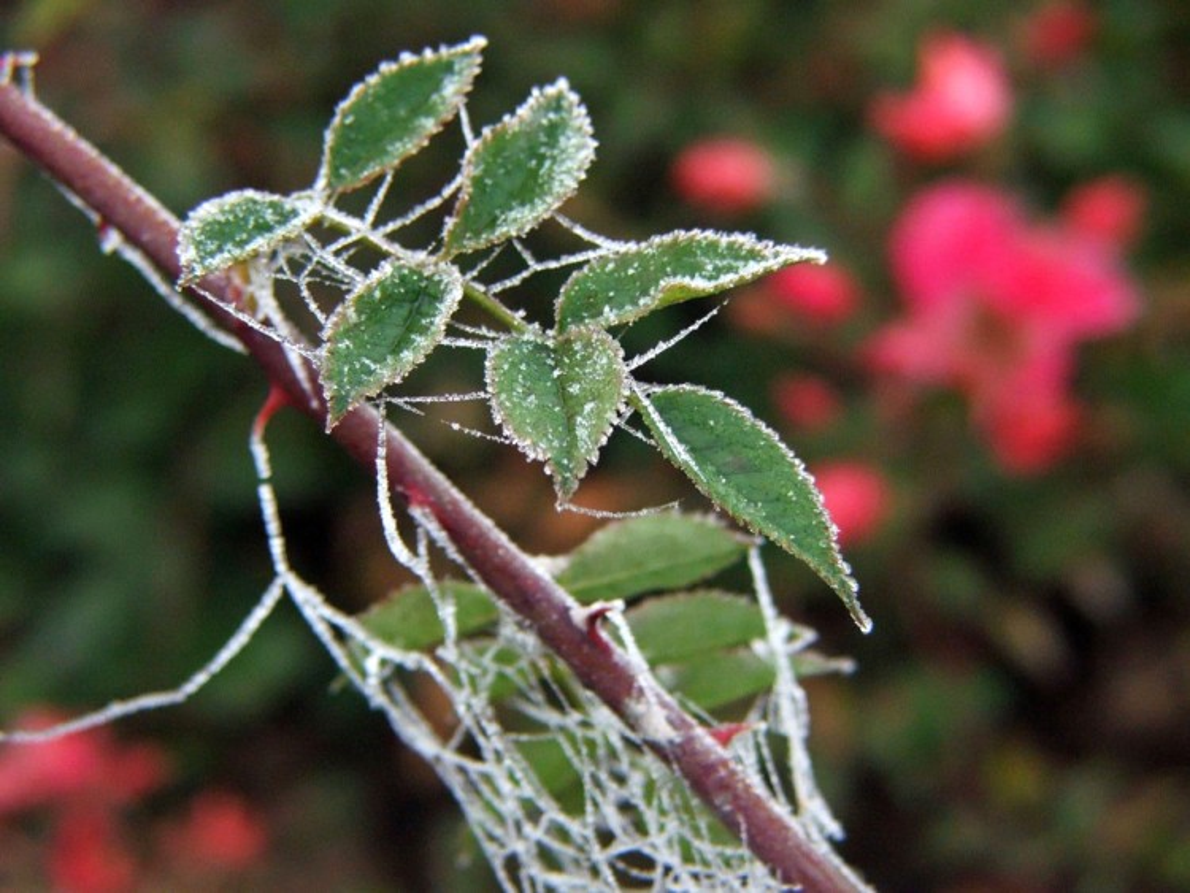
The estimated depth of the compound leaf cluster at <522, 357> from the camera is 20.3 centimeters.
As the crow flies, the spot at <670, 262> to the compound leaf cluster at <522, 357> is 1.6 centimeters.
The camera's distance to the spot at <625, 673> comes out to 21.0 centimeters.
The camera's distance to the spot at <527, 141> comes out to 21.8 centimeters.
The estimated depth of the spot at <481, 184> from the camera is 21.5 centimeters.
The spot at <670, 262> sits 20.4 centimeters from the camera.
